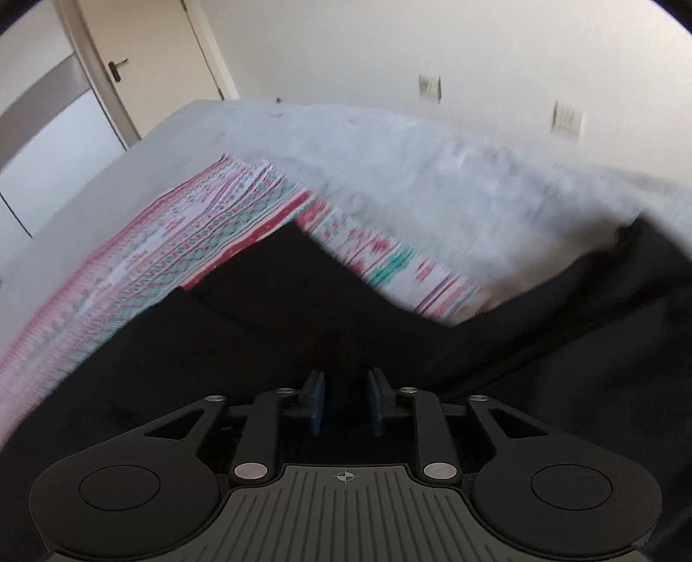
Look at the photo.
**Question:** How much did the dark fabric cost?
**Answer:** I can't tell from a photo.

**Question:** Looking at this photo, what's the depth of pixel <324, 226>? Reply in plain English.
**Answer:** Measured from the camera, pixel <324, 226> is 11.0 in away.

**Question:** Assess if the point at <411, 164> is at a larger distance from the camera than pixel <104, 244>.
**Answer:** no

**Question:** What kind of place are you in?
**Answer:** I'm indoors, in a room that looks like a bedroom.

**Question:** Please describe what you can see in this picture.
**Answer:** Beyond my black gripper, dark fabric and a red, white and green patterned cloth lie on a pale covered surface, with a white wall, two wall plates and a door behind.

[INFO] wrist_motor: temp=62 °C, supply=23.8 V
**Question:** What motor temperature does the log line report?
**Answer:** The log line reports a motor temperature of 62 °C.

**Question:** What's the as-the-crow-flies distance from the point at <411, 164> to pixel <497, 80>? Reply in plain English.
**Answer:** The distance separating the point at <411, 164> and pixel <497, 80> is roughly 28.6 in.

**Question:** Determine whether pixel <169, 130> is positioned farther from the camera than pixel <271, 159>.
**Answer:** yes

